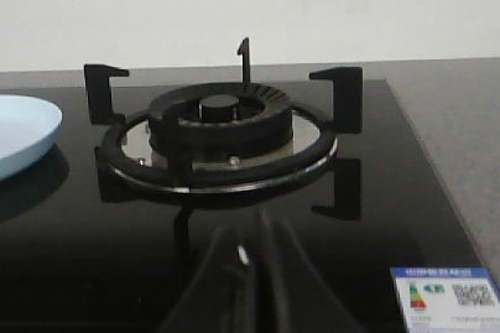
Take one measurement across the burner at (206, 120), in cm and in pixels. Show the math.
True size ≈ 19.4 cm
Edges: (105, 135), (360, 99)
Apparent size = √((360 - 105)² + (135 - 99)²) = 258 px
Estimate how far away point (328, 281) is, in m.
0.291
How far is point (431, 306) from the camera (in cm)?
26.9
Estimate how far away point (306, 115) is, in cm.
49.3
